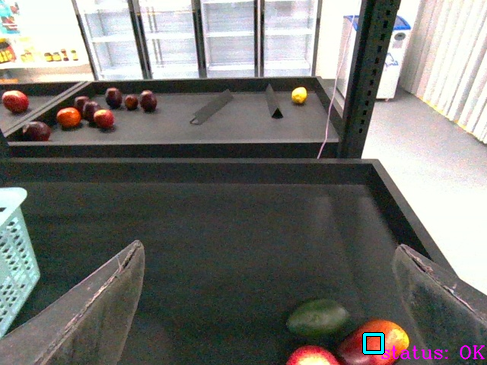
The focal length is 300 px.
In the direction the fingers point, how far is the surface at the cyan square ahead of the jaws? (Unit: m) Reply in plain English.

The fingertips would draw level with the surface at the cyan square after a forward move of 0.175m.

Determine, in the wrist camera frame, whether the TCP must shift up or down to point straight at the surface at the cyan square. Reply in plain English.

In the gripper's camera frame, the direction toward the surface at the cyan square is down.

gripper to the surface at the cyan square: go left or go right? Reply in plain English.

Aligning the TCP with the surface at the cyan square requires a shift to the right.

